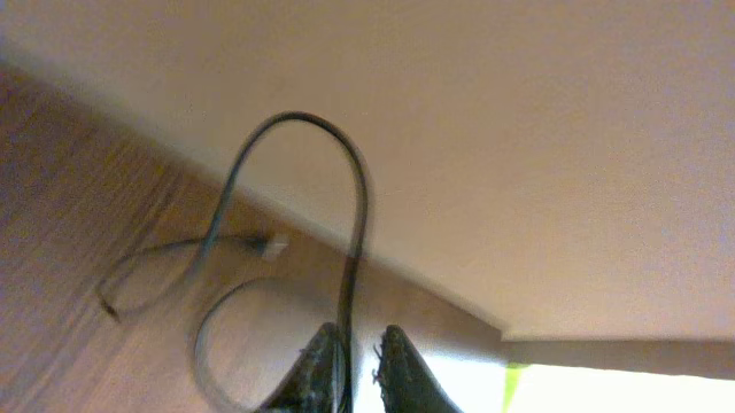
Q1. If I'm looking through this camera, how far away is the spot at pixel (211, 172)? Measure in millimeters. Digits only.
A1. 342

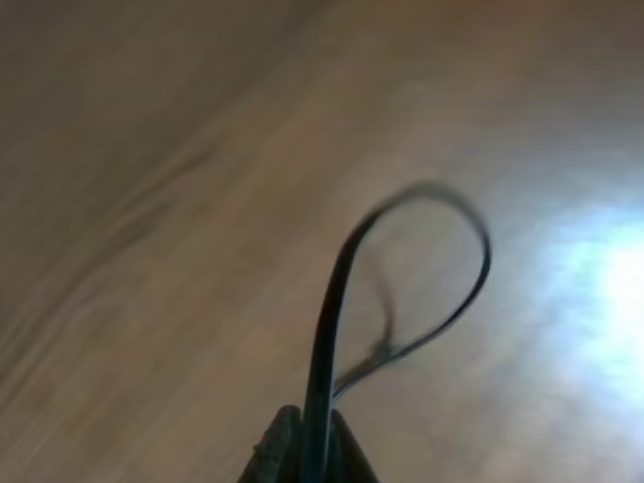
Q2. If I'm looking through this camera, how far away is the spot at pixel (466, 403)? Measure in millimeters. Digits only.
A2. 297

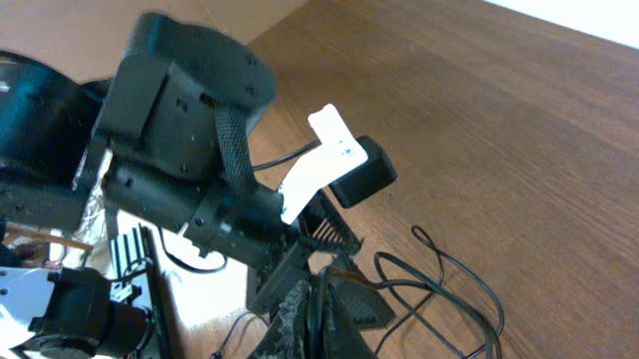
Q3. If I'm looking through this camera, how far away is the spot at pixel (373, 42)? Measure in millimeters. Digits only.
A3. 647

